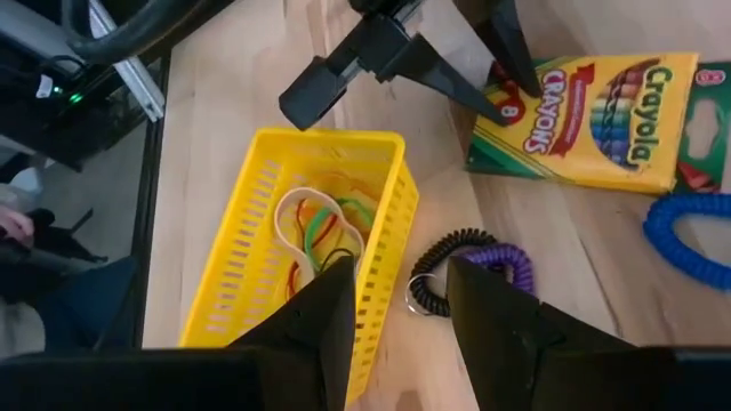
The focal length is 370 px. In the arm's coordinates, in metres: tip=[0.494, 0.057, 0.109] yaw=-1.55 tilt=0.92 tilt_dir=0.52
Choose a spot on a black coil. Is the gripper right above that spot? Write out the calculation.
Black coil: at (468, 238)
Where the gripper would land: (503, 312)
Offset right in the image ≈ -0.012 m
Offset up in the image ≈ 0.040 m
Image right, in the arm's axes = (cos(yaw), sin(yaw)) = (cos(-1.55), sin(-1.55)) = (0.021, -1.000)
Image up, in the arm's axes = (-sin(yaw), cos(yaw)) = (1.000, 0.021)
Move = offset right * image right + offset up * image up = -0.012 * (0.021, -1.000) + 0.040 * (1.000, 0.021) = (0.040, 0.013) m
Goal = tip + move = (0.494, 0.057) + (0.040, 0.013) = (0.534, 0.070) m
Length of the move = sqrt(0.040^2 + 0.013^2) = 0.042 m
Lined up (within 0.02 m)? 0.042 >= 0.02, so no
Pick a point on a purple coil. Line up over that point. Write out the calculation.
Purple coil: at (500, 255)
Where the gripper would land: (503, 312)
Offset right in the image ≈ 0.006 m
Offset up in the image ≈ 0.027 m
Image right, in the arm's axes = (cos(yaw), sin(yaw)) = (cos(-1.55), sin(-1.55)) = (0.021, -1.000)
Image up, in the arm's axes = (-sin(yaw), cos(yaw)) = (1.000, 0.021)
Move = offset right * image right + offset up * image up = 0.006 * (0.021, -1.000) + 0.027 * (1.000, 0.021) = (0.027, -0.005) m
Goal = tip + move = (0.494, 0.057) + (0.027, -0.005) = (0.521, 0.052) m
Length of the move = sqrt(0.027^2 + (-0.005)^2) = 0.027 m
Lined up before moving (within 0.02 m)? 0.027 >= 0.02, so no
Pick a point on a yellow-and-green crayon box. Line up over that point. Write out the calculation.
Yellow-and-green crayon box: at (589, 136)
Where the gripper would land: (503, 312)
Offset right in the image ≈ 0.059 m
Offset up in the image ≈ 0.086 m
Image right, in the arm's axes = (cos(yaw), sin(yaw)) = (cos(-1.55), sin(-1.55)) = (0.021, -1.000)
Image up, in the arm's axes = (-sin(yaw), cos(yaw)) = (1.000, 0.021)
Move = offset right * image right + offset up * image up = 0.059 * (0.021, -1.000) + 0.086 * (1.000, 0.021) = (0.087, -0.057) m
Goal = tip + move = (0.494, 0.057) + (0.087, -0.057) = (0.581, 0.000) m
Length of the move = sqrt(0.087^2 + (-0.057)^2) = 0.104 m
Lined up before moving (within 0.02 m)? 0.104 >= 0.02, so no
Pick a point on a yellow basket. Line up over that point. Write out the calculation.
Yellow basket: at (292, 155)
Where the gripper would land: (503, 312)
Offset right in the image ≈ -0.113 m
Offset up in the image ≈ 0.103 m
Image right, in the arm's axes = (cos(yaw), sin(yaw)) = (cos(-1.55), sin(-1.55)) = (0.021, -1.000)
Image up, in the arm's axes = (-sin(yaw), cos(yaw)) = (1.000, 0.021)
Move = offset right * image right + offset up * image up = -0.113 * (0.021, -1.000) + 0.103 * (1.000, 0.021) = (0.101, 0.115) m
Goal = tip + move = (0.494, 0.057) + (0.101, 0.115) = (0.595, 0.172) m
Length of the move = sqrt(0.101^2 + 0.115^2) = 0.153 m
Lined up before moving (within 0.02 m)? 0.153 >= 0.02, so no
